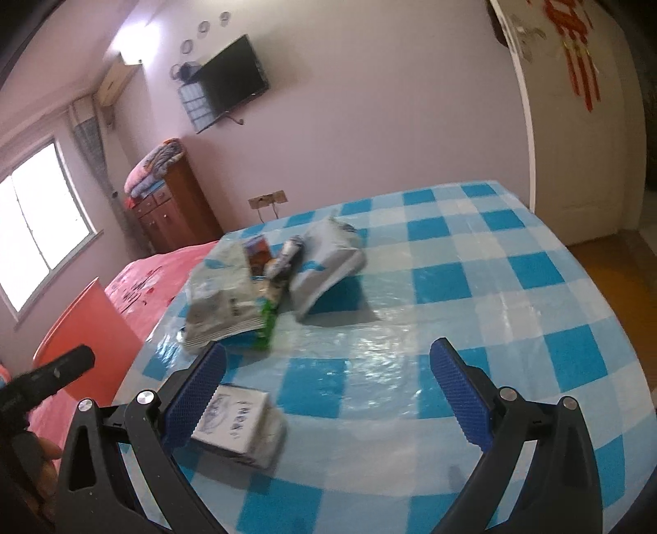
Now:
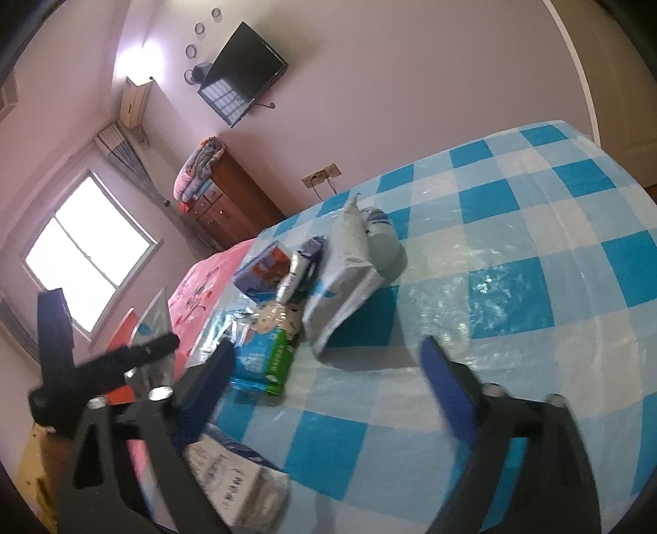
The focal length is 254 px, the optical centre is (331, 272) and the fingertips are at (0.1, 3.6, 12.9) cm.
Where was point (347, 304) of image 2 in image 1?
[334, 275]
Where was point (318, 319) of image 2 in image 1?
[308, 287]
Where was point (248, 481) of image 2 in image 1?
[255, 408]
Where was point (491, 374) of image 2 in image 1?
[431, 321]
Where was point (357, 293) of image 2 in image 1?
[344, 267]
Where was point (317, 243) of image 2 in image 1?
[300, 239]
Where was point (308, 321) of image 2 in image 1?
[298, 289]
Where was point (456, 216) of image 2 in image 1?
[404, 236]
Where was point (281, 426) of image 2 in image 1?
[271, 371]
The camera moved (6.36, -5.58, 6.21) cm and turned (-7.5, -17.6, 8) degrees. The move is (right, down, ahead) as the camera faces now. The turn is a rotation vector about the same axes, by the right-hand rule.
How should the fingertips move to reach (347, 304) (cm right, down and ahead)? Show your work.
In image 1: (334, 275)
Lens distortion: small
Corrected for the turn = (334, 275) rotated by (7.5, 17.6, -8) degrees = (413, 235)
Disparity in y = 235 - 304 = -69 px
Pixels from centre = 235 - 272 = -37 px
Depth = (focal length × move down - pixels from centre × move ahead) / disparity = (254 × (-5.58) - (-37) × 6.21) / (-69) = (-1417.32 - (-229.77)) / (-69) = -1187.55 / (-69) = 17.2 cm
Right of the camera = (x - centre x) × depth / focal length = (347 - 331) × 17.2 / 254 = 1.1 cm
Down from the camera = (y - centre y) × depth / focal length = (304 - 272) × 17.2 / 254 = 2.2 cm
From the fingertips = (right, down, depth) - fingertips = (1.1, 2.2, 17.2) - (0.1, 3.6, 12.9) = (1.0, -1.4, 4.3) cm
Between the fingers? no
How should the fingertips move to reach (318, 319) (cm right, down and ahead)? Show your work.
In image 1: (308, 287)
Lens distortion: small
Corrected for the turn = (308, 287) rotated by (7.5, 17.6, -8) degrees = (387, 251)
Disparity in x = 387 - 318 = 69 px
Pixels from centre = 387 - 331 = 56 px
Depth = (focal length × move right - pixels from centre × move ahead) / disparity = (254 × 6.36 - 56 × 6.21) / 69 = (1615.44 - 347.76) / 69 = 1267.68 / 69 = 18.4 cm
Right of the camera = (x - centre x) × depth / focal length = (318 - 331) × 18.4 / 254 = -0.9 cm
Down from the camera = (y - centre y) × depth / focal length = (319 - 272) × 18.4 / 254 = 3.4 cm
From the fingertips = (right, down, depth) - fingertips = (-0.9, 3.4, 18.4) - (0.1, 3.6, 12.9) = (-1.0, -0.2, 5.5) cm
Between the fingers? no
